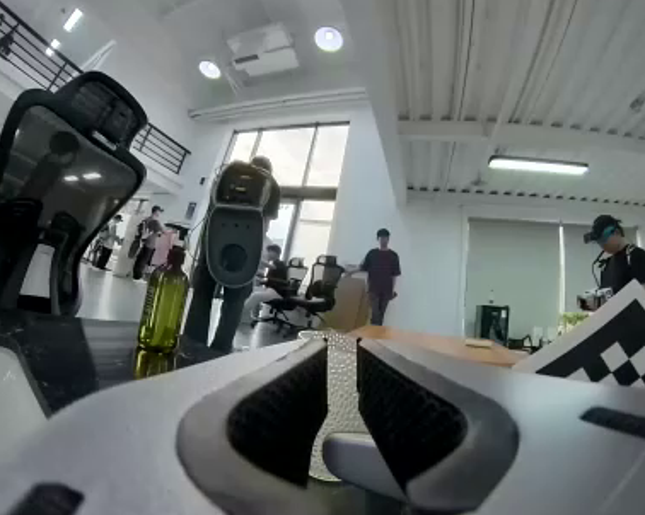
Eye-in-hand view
What distance is there between the surface at <241, 26> and the bottle seen at <161, 302>? (in centimetres) Leave out the unit. Answer: 627
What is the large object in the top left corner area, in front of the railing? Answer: A mesh-backed office chair
The surface at <369, 200> from the surface at <325, 166>, distance? (in centimetres) Leave out the unit. Answer: 126
Going by depth from the camera, is the surface at <553, 41> the nearer one relative to the bottle seen at <161, 302>? True or false? Answer: false
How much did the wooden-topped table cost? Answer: Can't tell from the photo
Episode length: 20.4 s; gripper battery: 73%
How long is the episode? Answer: The episode is 20.4 s long.
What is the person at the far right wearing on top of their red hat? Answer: The hat of the person at the far right is black, not red, and nothing can be seen on top of it.
The surface at <337, 115> — depth? (in centimetres) Leave out the unit. Answer: 501
